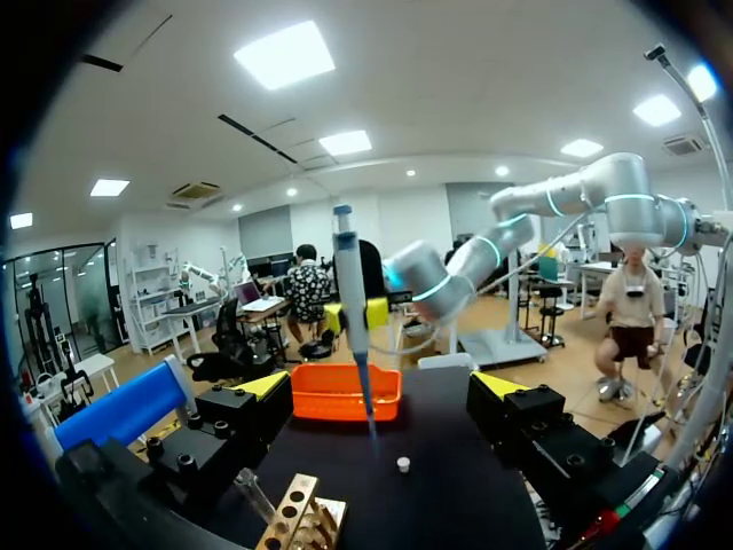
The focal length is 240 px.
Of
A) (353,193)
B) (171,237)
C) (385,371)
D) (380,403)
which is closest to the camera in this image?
(380,403)

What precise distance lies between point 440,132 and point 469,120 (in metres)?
0.468

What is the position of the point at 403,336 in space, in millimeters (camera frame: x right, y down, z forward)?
(283, 550, 2655)

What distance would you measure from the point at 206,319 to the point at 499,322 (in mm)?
5520

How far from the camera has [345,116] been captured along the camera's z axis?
212.3cm

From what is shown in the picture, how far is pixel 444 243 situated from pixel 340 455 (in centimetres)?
521.2

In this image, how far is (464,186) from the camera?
4976 millimetres

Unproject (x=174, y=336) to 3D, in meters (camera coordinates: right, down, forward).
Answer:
(-2.753, 0.670, 2.382)

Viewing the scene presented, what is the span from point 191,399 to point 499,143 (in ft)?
13.580

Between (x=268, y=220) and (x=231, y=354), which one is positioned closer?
(x=231, y=354)

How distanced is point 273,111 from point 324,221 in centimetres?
366.4

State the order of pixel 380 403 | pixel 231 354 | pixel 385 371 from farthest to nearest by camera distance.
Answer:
pixel 231 354, pixel 385 371, pixel 380 403

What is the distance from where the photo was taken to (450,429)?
453mm

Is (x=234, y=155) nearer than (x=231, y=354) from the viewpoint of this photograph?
No

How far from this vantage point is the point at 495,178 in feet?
15.068

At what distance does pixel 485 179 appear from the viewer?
15.353 feet

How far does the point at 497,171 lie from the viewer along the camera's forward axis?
4.072 m

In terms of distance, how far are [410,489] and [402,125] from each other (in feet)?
10.453

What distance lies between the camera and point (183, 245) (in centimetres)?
383.1

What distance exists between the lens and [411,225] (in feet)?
16.984

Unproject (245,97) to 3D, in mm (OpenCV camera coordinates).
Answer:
(-1129, -1609, 1363)

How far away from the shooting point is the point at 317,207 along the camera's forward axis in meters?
5.344

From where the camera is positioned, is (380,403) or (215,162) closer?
(380,403)
